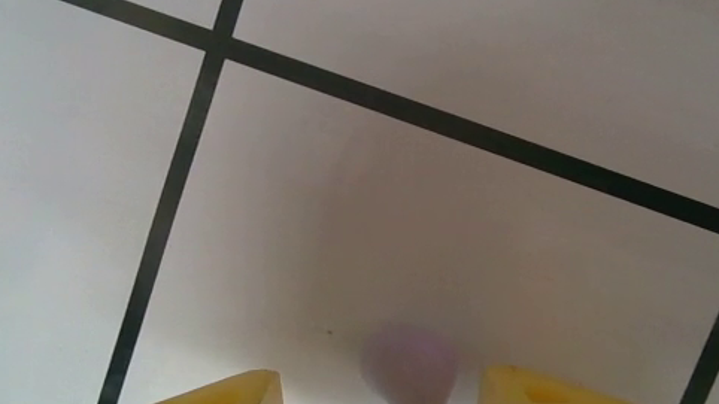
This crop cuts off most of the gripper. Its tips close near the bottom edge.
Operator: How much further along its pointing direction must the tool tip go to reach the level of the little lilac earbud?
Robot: 1.2 centimetres
